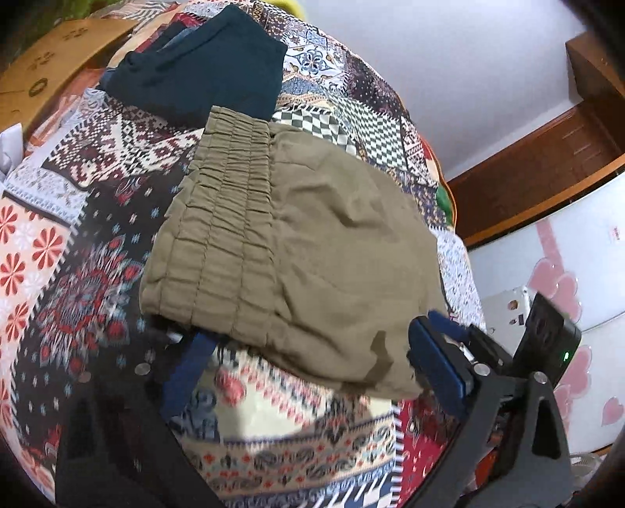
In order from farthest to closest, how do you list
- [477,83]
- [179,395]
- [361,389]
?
[477,83] > [361,389] > [179,395]

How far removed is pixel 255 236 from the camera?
10.9cm

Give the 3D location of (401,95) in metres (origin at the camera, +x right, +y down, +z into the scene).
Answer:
(0.645, -1.144, 1.400)

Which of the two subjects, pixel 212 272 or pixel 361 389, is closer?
pixel 212 272

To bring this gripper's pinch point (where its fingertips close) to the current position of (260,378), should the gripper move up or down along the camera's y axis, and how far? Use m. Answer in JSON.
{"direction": "down", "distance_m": 0.024}

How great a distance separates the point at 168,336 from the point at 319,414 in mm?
84

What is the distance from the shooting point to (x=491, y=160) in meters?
1.717

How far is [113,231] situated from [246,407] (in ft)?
0.481

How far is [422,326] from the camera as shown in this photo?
0.302 ft

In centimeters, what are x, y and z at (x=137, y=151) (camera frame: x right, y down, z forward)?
(-20.6, -11.7, 20.6)

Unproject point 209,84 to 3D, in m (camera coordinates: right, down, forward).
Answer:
(-0.144, -0.231, 0.248)

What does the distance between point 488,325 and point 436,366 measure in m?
1.072

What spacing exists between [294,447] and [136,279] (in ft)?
0.397

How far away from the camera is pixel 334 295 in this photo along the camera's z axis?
0.124 m

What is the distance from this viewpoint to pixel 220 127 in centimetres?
13.5

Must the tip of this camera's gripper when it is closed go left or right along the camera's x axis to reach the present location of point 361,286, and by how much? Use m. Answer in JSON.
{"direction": "right", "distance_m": 0.029}

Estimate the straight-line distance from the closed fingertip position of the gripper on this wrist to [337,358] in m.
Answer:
0.030

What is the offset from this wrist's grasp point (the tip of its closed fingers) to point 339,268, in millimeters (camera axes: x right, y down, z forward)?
(15, -25, 5)

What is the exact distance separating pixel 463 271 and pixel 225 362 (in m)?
0.450

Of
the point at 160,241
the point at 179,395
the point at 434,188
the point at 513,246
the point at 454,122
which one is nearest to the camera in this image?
the point at 179,395

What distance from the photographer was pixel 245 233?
10.7cm

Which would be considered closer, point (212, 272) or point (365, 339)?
point (212, 272)

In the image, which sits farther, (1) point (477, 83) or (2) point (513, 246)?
(1) point (477, 83)

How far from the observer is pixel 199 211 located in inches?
3.92

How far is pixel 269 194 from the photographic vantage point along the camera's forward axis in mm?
127

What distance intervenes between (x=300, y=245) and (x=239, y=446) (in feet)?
0.352

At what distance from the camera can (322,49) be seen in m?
0.498
